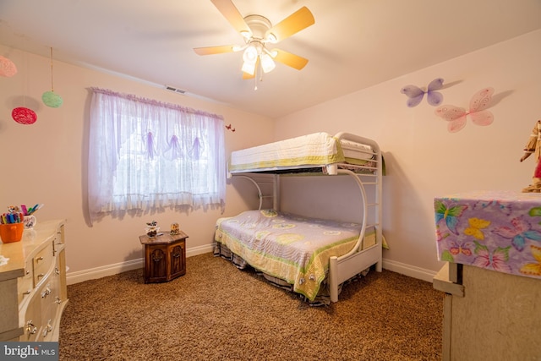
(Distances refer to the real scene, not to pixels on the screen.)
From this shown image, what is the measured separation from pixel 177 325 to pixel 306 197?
8.10 ft

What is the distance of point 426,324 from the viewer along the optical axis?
61.3 inches

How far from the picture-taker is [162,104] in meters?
2.79

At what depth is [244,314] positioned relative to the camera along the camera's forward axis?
1713 mm

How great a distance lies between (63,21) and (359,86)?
3050mm

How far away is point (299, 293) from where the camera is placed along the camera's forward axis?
1909mm

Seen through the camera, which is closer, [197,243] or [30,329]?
[30,329]

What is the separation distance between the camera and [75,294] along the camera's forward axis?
200 cm

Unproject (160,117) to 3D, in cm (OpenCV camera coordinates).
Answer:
(-149, -84, 277)

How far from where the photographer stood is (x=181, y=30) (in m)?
1.75

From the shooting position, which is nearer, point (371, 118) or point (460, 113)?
point (460, 113)

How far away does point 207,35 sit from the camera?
182cm

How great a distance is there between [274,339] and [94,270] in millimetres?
2227

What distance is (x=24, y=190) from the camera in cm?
202

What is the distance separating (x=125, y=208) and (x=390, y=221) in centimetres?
329

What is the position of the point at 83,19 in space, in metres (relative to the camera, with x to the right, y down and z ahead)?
(-1.48, -1.28, 1.62)

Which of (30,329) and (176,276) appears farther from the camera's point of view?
(176,276)

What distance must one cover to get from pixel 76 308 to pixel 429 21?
3.78 metres

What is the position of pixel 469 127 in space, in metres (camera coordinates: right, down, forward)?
(1.97, -0.53, 2.04)

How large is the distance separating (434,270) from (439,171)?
107 centimetres

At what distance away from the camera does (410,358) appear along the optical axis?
1.27 m

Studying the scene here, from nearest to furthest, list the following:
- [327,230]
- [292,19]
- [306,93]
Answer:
[292,19] < [327,230] < [306,93]

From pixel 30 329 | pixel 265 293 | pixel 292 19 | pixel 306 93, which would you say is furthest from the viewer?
pixel 306 93
